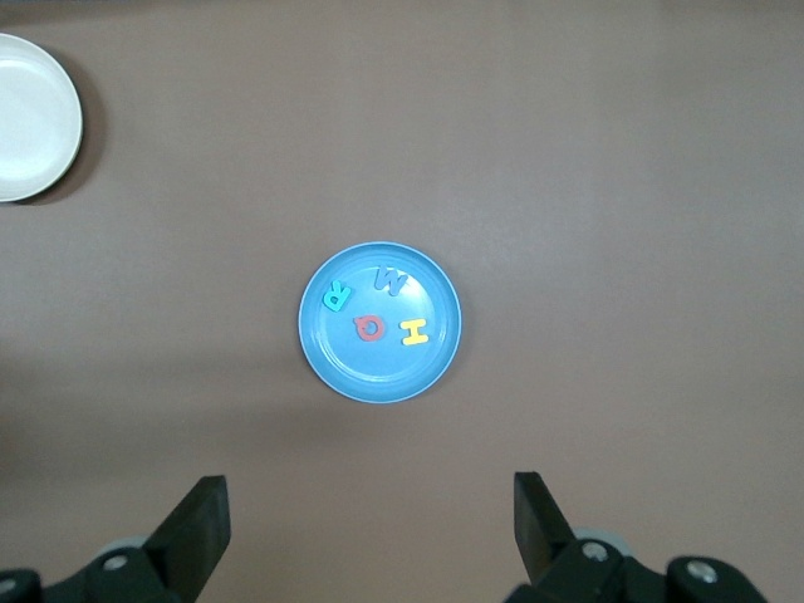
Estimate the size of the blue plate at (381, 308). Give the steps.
Actual size ≈ 19.6 cm
Opposite edges: (299, 322), (460, 322)
Size in the image = 460 - 299 = 161 px
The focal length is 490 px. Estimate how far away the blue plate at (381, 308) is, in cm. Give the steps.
Depth = focal length * actual size / size in the image = 490 * 19.6 / 161 = 59.7 cm
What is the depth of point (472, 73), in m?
0.607
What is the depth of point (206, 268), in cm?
60.9
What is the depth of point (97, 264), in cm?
60.7
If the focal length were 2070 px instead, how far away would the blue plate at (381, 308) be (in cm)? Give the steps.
Depth = focal length * actual size / size in the image = 2070 * 19.6 / 161 = 252.0 cm
